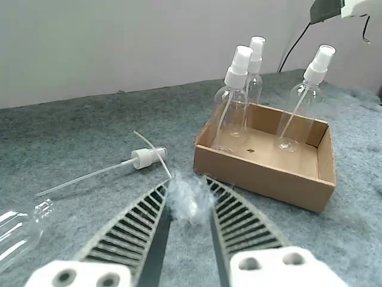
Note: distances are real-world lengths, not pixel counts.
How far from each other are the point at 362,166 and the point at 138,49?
0.397m

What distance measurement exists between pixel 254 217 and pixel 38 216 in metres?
0.236

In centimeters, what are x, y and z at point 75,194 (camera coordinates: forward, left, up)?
(28.4, 12.2, -5.2)

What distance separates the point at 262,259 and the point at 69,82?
1.453ft

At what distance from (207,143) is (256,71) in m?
0.114

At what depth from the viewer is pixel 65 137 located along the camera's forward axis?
0.366 metres

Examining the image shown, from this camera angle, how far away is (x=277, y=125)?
1.368 ft

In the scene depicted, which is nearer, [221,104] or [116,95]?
[221,104]

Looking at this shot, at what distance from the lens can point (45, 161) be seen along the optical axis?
0.323 metres

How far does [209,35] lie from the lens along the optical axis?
1.734 ft

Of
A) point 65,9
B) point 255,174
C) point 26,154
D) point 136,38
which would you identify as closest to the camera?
point 255,174

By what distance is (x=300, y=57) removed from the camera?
70.5 cm

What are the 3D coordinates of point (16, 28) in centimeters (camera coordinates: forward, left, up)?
(36.3, 23.7, 15.7)

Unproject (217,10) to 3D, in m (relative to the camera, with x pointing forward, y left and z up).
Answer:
(0.506, -0.047, 0.251)

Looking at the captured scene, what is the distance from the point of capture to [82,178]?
0.937 feet

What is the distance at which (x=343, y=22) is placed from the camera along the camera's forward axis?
0.717 meters

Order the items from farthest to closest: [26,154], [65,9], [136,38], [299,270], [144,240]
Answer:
[136,38], [65,9], [26,154], [144,240], [299,270]

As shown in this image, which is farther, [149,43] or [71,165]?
[149,43]

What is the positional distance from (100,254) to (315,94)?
0.328 metres

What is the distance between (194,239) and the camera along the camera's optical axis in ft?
0.835

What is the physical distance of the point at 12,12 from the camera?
0.352 m

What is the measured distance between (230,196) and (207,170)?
0.210 meters

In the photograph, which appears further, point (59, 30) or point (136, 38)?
point (136, 38)
